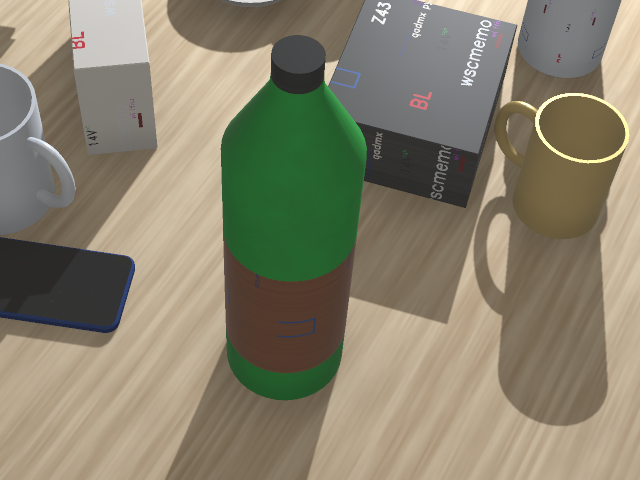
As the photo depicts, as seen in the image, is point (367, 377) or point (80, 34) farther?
point (80, 34)

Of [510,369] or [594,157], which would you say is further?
[594,157]

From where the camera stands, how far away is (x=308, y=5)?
3.665 ft

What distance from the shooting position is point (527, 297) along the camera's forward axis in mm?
927

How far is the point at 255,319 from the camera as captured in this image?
2.566ft

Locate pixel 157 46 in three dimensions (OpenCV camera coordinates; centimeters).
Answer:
(-15.0, -17.9, 107.4)

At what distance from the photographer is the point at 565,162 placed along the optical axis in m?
0.891

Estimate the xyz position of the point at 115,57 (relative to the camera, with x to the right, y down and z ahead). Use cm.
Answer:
(-16.1, -14.4, 91.9)

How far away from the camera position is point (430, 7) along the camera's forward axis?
3.351 feet

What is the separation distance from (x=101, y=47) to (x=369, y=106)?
22.0cm

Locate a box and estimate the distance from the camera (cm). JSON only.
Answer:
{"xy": [423, 93], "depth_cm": 95.9}

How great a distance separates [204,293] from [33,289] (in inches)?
5.17

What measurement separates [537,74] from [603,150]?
0.493 ft

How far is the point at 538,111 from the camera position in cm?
91.5

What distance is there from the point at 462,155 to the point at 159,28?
33.5 centimetres

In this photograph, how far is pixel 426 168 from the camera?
0.953m

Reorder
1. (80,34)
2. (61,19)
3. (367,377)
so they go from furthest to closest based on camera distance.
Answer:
1. (61,19)
2. (80,34)
3. (367,377)

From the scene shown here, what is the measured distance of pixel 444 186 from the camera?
0.964m
